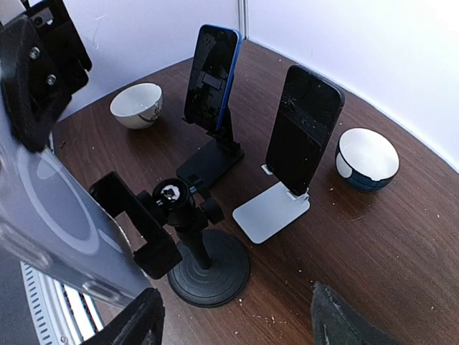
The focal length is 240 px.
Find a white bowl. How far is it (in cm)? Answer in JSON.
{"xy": [131, 102], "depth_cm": 51.3}
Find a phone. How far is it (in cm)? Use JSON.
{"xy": [311, 103], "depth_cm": 22.6}
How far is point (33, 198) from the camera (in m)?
0.07
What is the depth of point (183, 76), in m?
0.64
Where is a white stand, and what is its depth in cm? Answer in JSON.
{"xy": [265, 215], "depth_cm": 35.7}
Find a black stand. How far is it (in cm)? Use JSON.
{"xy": [220, 154], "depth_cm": 43.7}
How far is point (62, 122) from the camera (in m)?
0.56
